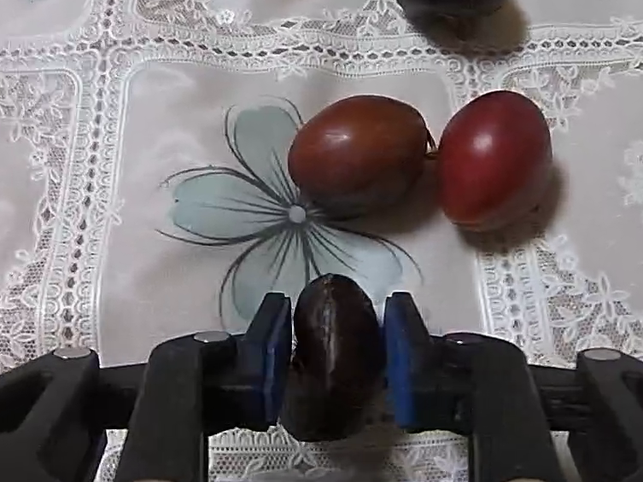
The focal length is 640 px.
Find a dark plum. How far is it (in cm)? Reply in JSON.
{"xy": [334, 360], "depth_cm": 12.9}
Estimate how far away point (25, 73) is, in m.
0.206
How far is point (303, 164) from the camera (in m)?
0.185
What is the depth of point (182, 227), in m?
0.181
